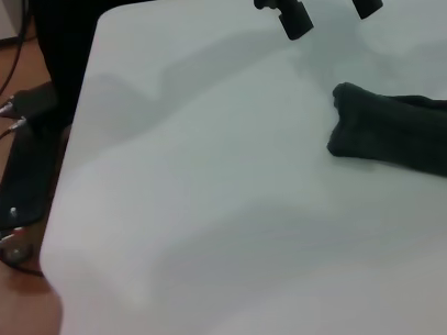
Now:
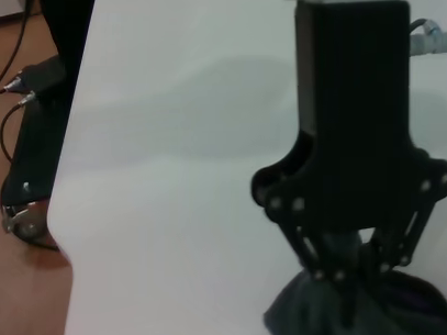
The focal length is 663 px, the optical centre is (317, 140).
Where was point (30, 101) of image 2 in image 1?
[20, 126]
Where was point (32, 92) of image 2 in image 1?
[23, 118]
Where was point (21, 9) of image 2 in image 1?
[16, 34]
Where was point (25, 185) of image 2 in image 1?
[12, 210]
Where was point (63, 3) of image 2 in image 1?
[59, 33]
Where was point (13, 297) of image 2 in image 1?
out of view
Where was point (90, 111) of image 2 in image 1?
[89, 148]
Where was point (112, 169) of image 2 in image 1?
[109, 205]
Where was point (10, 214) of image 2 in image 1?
out of view
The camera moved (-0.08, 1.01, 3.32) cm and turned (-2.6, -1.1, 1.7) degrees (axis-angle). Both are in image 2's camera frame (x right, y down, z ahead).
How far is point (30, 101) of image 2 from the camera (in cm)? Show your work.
Same point in image 1: (20, 126)
Lens distortion: small
Without the rotation = (20, 126) rotated by (2.6, 1.1, -1.7) degrees = (34, 105)
Shift in x = 34 - 30 = 4 px, too small to triangulate
Estimated depth ~ 176.4 cm
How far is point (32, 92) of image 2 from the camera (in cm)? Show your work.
Same point in image 1: (23, 118)
Lens distortion: small
Without the rotation = (23, 118) rotated by (2.6, 1.1, -1.7) degrees = (37, 97)
Shift in x = 37 - 32 = 5 px, too small to triangulate
Estimated depth ~ 174.8 cm
